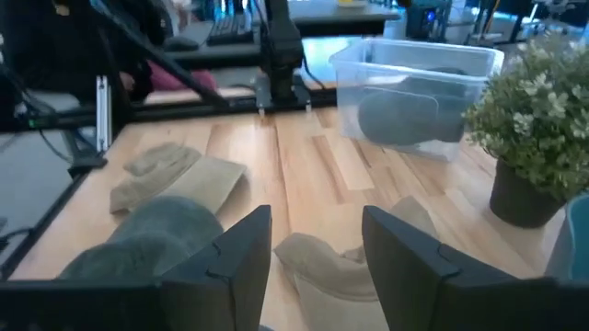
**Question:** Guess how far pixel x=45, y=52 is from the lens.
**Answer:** 0.649 m.

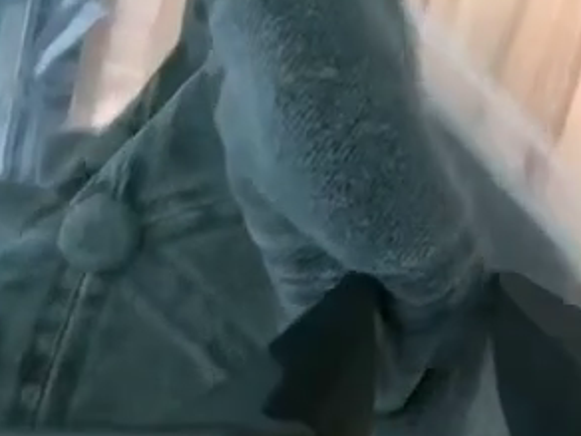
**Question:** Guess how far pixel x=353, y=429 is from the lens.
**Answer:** 0.079 m.

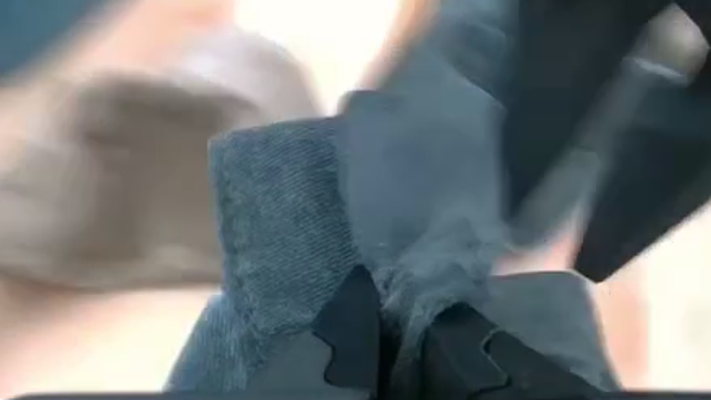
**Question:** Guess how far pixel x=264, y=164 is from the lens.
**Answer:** 0.121 m.

